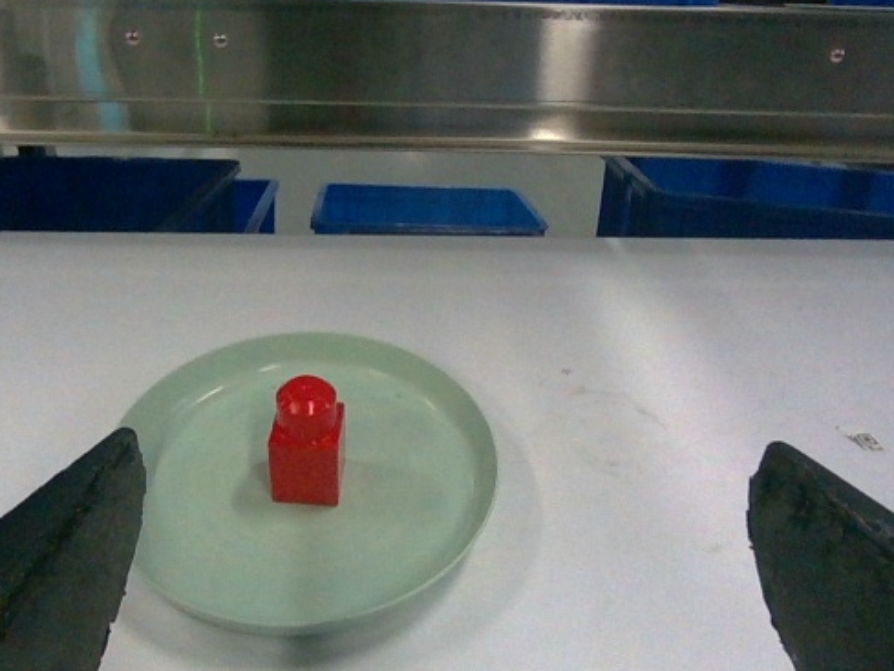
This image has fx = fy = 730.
How far am I from the red block near 309,441, measured at the fingertips? [cm]
=> ~22.1 cm.
